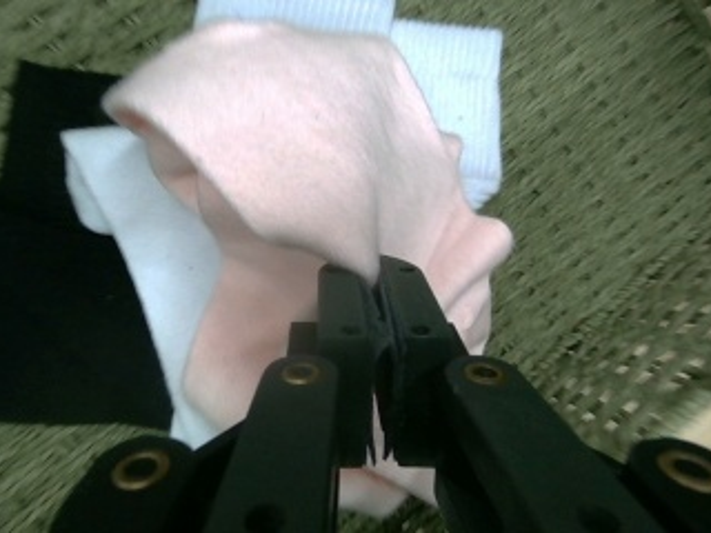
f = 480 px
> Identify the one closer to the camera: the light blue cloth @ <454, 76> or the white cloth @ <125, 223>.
the white cloth
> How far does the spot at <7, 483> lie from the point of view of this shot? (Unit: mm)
154 mm
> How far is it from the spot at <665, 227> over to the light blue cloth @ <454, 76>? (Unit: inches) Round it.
5 in
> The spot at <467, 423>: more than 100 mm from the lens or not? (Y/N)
N
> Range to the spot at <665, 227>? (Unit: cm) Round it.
23 cm
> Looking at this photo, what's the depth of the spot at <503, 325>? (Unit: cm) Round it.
21 cm
